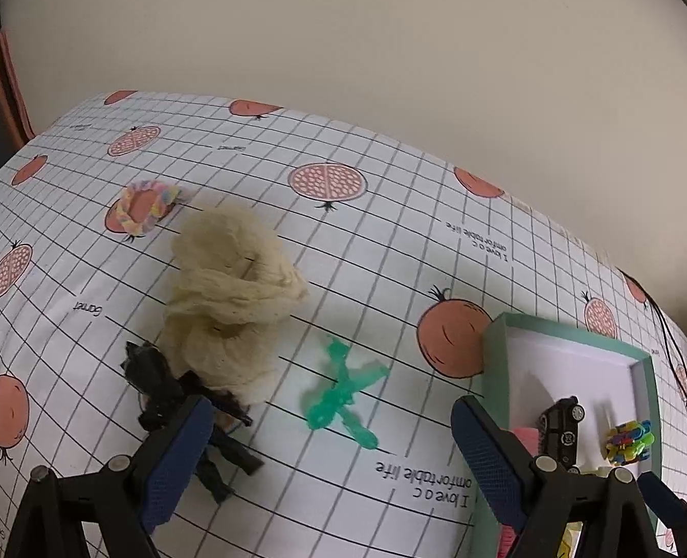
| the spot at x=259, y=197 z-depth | 262 millimeters. |
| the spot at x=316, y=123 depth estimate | 345 millimeters. |
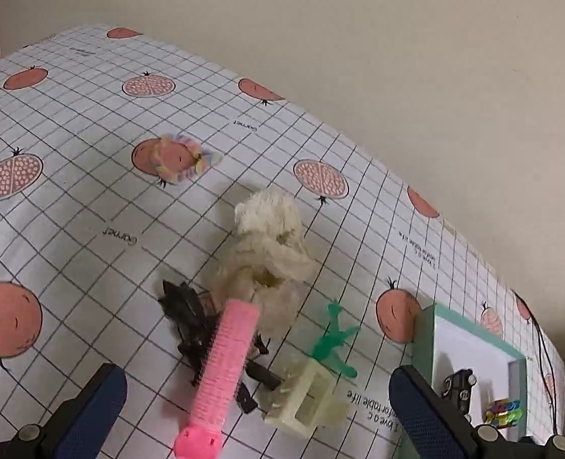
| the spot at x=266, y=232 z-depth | 238 millimeters. |
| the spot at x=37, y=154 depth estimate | 240 millimeters. |
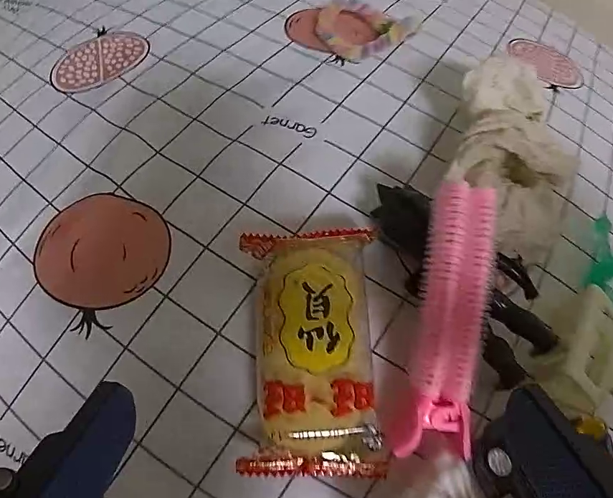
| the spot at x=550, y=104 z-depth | 277 millimeters. |
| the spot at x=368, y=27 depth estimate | 289 millimeters. |
